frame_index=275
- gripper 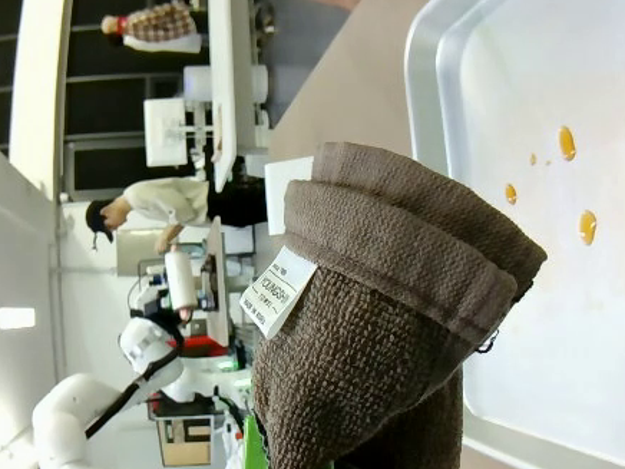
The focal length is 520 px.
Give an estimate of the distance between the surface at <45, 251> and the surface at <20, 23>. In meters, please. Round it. The distance is about 2.9 m.
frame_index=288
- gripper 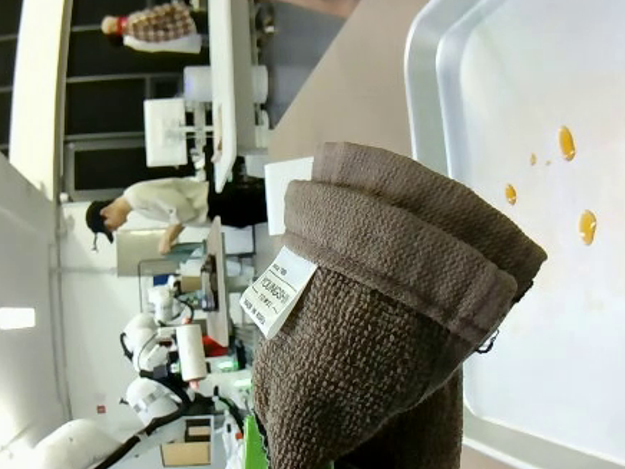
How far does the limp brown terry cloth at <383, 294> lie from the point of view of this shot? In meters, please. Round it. It's 0.1 m away.
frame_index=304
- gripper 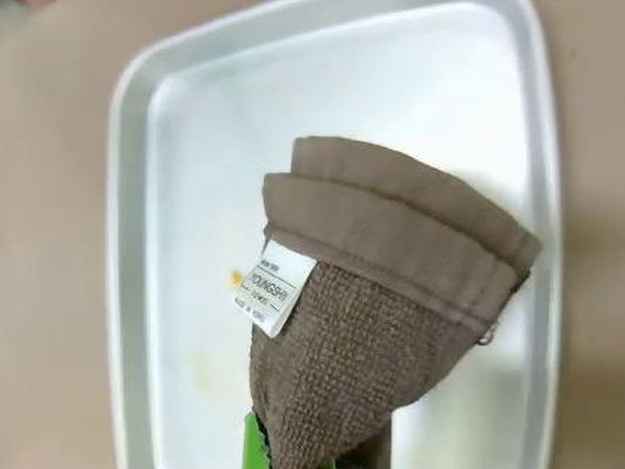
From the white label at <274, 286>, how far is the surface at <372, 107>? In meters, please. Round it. Roughly 0.2 m.
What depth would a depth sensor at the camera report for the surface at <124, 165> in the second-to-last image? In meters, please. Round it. That's 5.7 m.
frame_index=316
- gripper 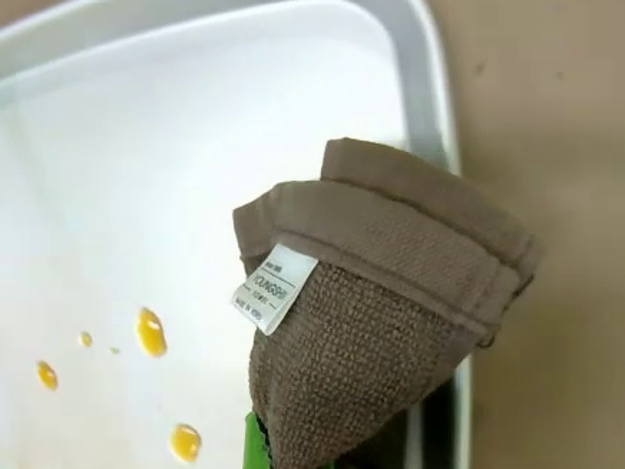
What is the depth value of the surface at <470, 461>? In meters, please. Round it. It's roughly 0.2 m from the lens.
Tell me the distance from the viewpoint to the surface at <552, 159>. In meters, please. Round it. About 0.2 m from the camera.
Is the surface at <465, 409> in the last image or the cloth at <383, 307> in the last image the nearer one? The cloth at <383, 307> in the last image is closer to the camera.
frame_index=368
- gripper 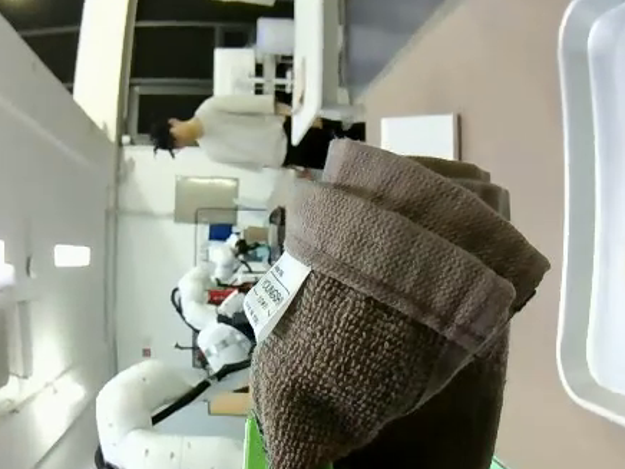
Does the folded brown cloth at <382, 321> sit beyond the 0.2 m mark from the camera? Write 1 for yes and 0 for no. 0
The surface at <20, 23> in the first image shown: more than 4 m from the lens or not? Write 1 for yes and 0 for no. 1
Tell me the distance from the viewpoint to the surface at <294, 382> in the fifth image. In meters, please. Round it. The camera is 0.1 m from the surface at <294, 382> in the fifth image.
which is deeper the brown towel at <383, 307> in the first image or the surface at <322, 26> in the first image I think the surface at <322, 26> in the first image.
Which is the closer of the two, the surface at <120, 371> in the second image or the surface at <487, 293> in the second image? It's the surface at <487, 293> in the second image.
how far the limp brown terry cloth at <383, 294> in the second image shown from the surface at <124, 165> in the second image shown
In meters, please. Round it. The distance is about 6.1 m.
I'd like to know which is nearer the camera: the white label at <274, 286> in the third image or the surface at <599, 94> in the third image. The white label at <274, 286> in the third image is closest.
